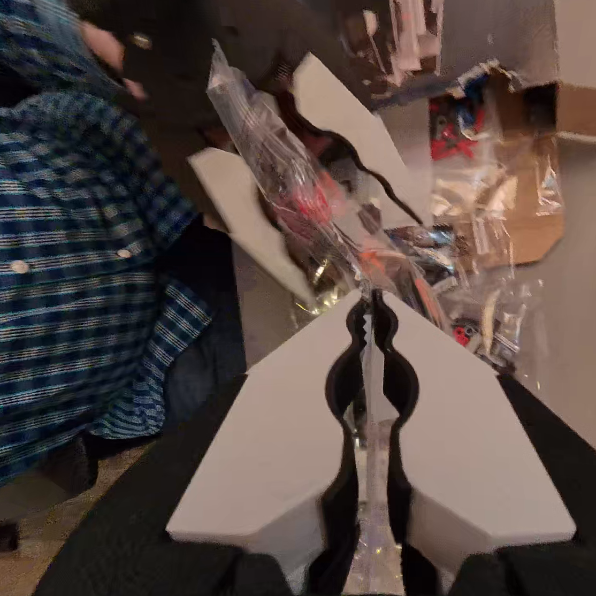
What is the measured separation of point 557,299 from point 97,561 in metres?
0.318

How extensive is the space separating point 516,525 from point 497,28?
305 mm

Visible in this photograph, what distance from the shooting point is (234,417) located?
0.085 metres

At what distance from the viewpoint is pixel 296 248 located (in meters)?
0.252

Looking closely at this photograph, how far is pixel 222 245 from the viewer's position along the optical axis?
0.541 meters

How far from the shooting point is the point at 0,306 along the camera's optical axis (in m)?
0.382

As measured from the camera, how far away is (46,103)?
59.2 centimetres

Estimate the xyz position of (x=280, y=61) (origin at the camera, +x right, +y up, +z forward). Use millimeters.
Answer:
(-5, 112, 225)

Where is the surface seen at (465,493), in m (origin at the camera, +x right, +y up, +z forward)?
(0.027, -0.032, 0.063)

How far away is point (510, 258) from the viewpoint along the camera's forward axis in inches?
11.74

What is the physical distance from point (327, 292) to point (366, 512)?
0.194 metres

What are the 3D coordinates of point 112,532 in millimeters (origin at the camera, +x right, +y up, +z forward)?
(-26, -35, 66)

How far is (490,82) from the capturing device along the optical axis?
1.016 feet

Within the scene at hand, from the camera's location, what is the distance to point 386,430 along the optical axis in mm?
346

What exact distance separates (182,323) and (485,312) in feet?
1.087

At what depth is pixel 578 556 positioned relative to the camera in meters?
0.052
